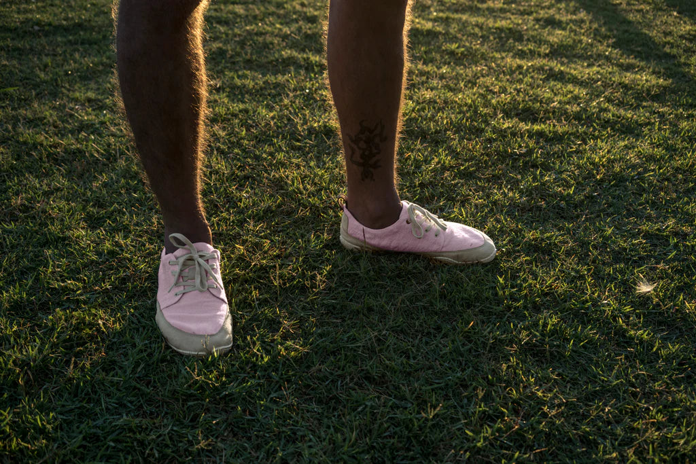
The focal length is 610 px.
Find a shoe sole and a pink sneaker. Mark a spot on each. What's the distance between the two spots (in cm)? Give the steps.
Shoe sole: at (435, 255), depth ~ 111.0 cm
Pink sneaker: at (419, 237), depth ~ 109.4 cm
Offset in the image plane ~ 4.4 cm
Depth offset = 111.0 - 109.4 = 1.6 cm
Distance = sqrt(offset in the image plane**2 + depth offset**2) = sqrt(4.4**2 + 1.6**2) = 4.7 cm
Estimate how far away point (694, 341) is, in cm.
96.8
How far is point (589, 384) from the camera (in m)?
0.902
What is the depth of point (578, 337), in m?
0.974
